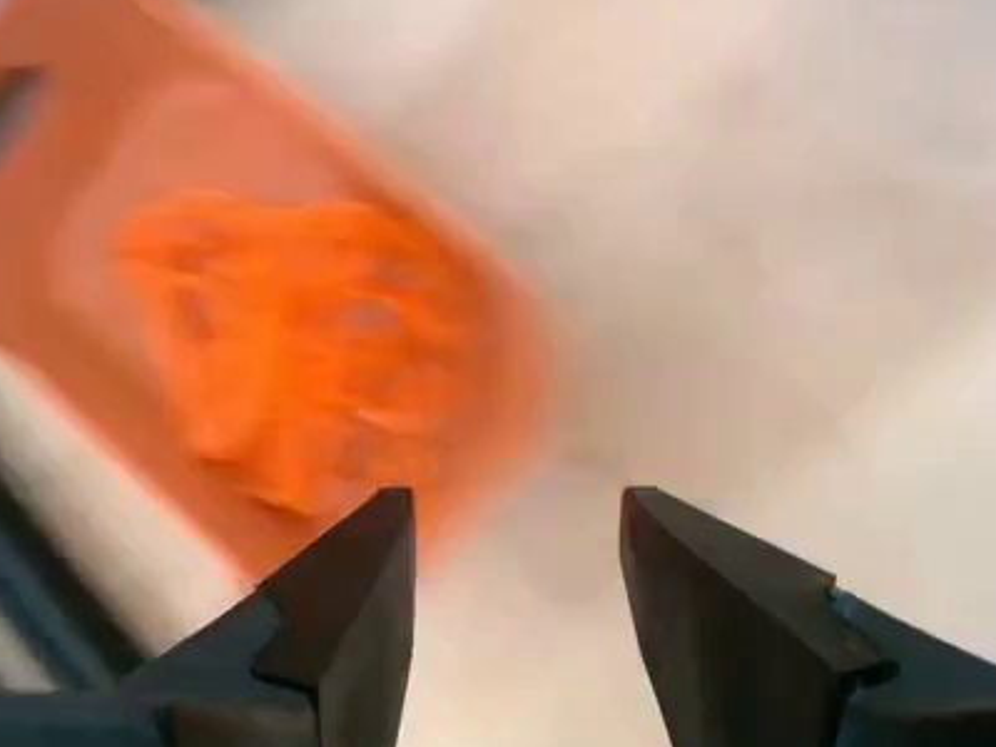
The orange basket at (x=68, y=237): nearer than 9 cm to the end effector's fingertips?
no
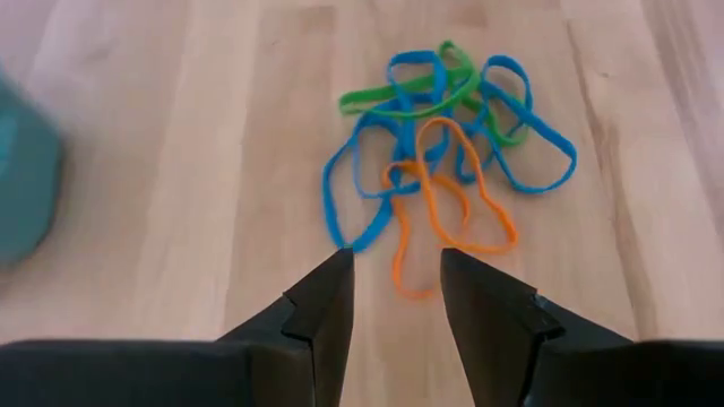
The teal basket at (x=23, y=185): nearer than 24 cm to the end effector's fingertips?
yes
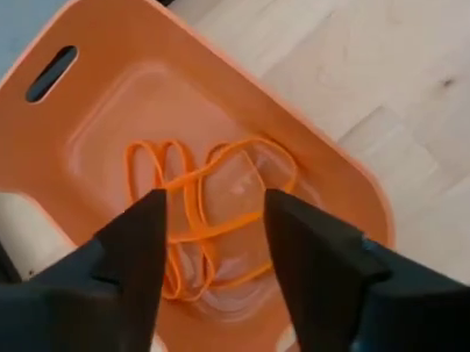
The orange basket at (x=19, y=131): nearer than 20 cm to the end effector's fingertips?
yes
